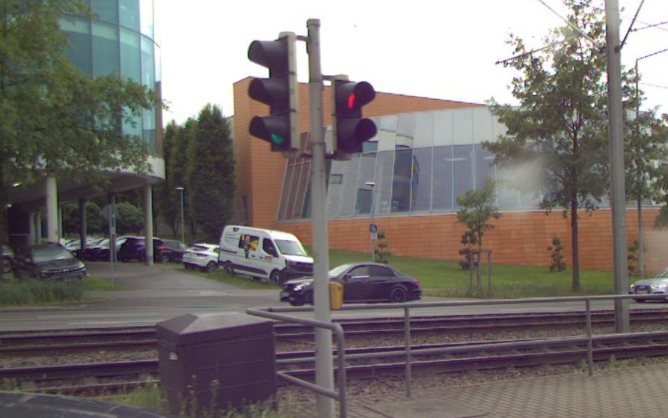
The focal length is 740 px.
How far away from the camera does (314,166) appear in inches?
221

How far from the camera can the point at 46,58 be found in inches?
883

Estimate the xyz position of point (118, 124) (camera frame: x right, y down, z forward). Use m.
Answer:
(-6.75, -2.53, 23.79)

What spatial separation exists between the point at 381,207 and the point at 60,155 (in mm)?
31928

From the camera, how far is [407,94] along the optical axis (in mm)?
70593

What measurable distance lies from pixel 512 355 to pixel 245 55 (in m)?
6.29

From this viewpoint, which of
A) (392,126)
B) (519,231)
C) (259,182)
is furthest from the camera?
(259,182)

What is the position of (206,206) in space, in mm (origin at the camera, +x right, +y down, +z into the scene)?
(-10048, -175, 58981)

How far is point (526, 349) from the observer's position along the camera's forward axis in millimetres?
10184

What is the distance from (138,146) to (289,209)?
118 feet

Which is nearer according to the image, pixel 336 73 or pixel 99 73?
pixel 336 73

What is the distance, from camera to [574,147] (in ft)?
106

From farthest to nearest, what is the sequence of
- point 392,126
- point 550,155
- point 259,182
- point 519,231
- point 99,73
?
point 259,182
point 392,126
point 519,231
point 550,155
point 99,73

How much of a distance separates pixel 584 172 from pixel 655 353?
21.9 meters

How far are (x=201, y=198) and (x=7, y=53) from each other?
125ft

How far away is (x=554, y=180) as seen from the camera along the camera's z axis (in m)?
37.3

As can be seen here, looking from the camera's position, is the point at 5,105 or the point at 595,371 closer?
the point at 595,371

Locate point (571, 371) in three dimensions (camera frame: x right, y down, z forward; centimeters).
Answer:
(280, 183, 846)

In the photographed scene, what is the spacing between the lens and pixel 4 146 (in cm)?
2187

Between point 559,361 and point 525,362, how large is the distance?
0.53 meters

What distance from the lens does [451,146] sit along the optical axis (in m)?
55.6

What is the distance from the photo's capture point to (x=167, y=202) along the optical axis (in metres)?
66.8

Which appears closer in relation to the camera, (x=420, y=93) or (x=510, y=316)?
(x=510, y=316)
